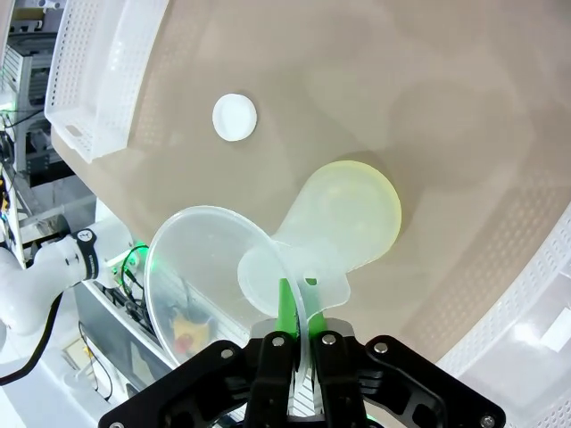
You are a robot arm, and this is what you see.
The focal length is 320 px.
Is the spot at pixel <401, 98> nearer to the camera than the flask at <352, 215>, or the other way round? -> spot at pixel <401, 98>
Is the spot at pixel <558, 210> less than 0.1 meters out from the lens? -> no
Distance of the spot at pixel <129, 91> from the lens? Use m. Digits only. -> 0.405
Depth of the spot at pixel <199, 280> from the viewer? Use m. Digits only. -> 0.179
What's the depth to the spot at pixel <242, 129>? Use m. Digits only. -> 0.350
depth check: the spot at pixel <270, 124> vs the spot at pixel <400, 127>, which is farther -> spot at pixel <270, 124>
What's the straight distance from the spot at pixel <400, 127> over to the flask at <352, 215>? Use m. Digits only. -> 0.099
